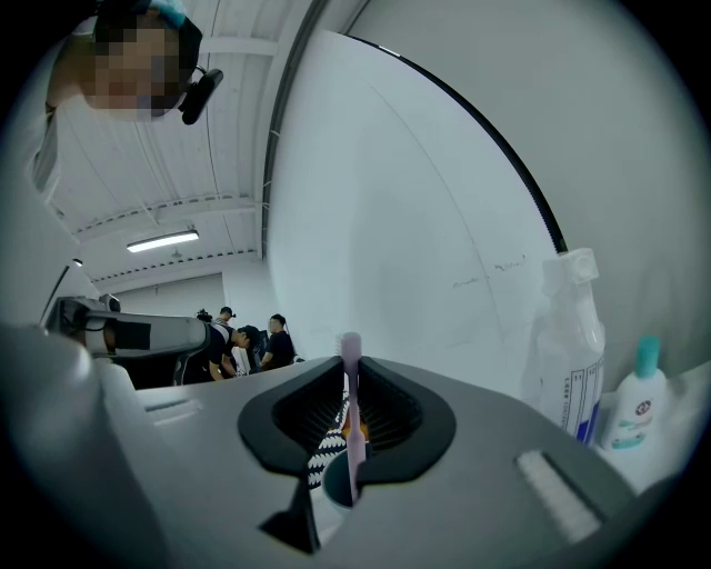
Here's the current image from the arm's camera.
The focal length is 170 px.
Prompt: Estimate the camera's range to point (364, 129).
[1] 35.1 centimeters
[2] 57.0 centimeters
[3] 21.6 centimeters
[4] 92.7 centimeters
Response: 1

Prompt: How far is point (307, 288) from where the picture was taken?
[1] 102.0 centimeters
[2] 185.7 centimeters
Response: 1

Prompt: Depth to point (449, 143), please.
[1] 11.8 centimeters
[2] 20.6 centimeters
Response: 2

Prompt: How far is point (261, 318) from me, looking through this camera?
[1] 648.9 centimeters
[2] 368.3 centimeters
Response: 2

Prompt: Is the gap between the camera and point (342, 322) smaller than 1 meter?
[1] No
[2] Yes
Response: 2

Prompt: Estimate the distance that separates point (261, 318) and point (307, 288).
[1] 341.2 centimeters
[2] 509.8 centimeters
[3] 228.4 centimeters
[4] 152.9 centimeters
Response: 1

